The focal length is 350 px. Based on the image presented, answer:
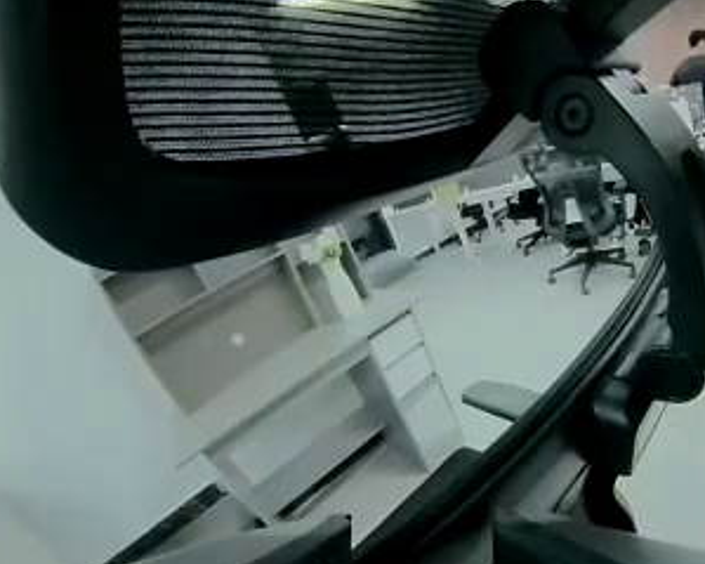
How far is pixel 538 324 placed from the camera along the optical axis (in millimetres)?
2007

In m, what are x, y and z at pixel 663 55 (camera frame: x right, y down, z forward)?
(3.175, -2.683, 2.750)

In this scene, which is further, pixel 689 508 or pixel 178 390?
pixel 178 390

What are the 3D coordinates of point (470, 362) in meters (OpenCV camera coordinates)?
(0.683, 0.461, 1.956)

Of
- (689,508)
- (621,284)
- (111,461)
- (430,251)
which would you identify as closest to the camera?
(689,508)

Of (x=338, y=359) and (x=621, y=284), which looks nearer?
(x=338, y=359)

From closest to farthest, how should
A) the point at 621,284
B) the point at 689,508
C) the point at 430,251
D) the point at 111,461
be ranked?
the point at 689,508
the point at 111,461
the point at 621,284
the point at 430,251

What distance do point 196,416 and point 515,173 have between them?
3.00 meters

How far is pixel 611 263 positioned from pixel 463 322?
1.21 m

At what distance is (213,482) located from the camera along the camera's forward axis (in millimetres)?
1321

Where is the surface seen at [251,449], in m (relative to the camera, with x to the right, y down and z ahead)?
(-0.425, 0.651, 1.324)

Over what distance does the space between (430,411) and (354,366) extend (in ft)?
1.19

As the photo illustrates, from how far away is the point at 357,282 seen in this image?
5.110ft

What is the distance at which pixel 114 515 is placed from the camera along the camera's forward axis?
1120 millimetres

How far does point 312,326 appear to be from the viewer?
151.4 cm

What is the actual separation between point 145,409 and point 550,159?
252.7 centimetres

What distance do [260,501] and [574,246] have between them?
239.5 centimetres

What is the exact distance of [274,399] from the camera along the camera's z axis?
3.361ft

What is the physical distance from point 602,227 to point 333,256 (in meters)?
1.79

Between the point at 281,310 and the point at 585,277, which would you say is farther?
the point at 585,277

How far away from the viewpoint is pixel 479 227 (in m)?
4.51

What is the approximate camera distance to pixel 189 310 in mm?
1304

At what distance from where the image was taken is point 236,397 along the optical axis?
116.4 cm
